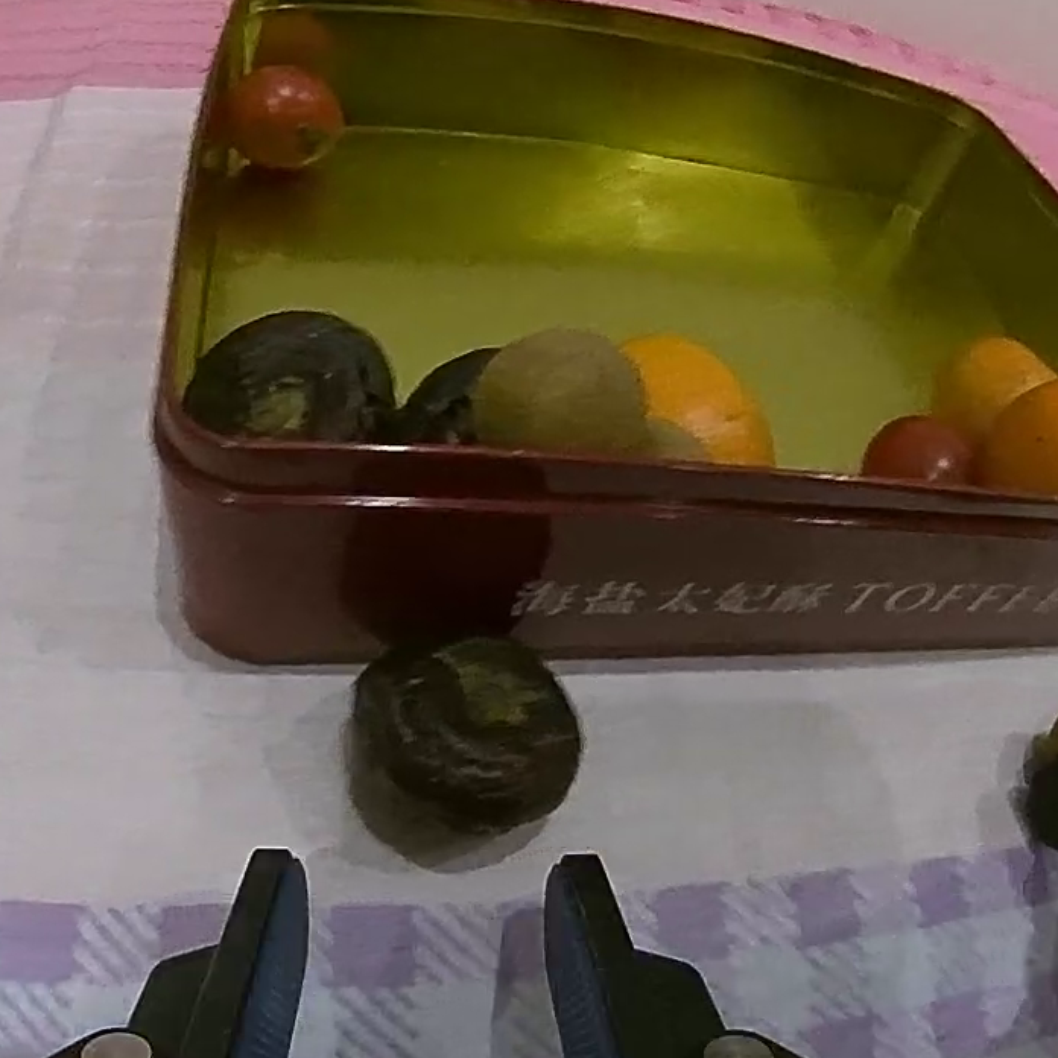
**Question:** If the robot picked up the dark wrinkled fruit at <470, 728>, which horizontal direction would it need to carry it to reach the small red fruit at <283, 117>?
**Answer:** left

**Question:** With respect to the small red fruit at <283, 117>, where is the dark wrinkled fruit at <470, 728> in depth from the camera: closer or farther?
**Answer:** closer

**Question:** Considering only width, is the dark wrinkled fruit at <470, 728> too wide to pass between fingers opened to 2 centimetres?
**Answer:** yes

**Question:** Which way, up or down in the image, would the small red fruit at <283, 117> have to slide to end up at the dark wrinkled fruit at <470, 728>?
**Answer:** down

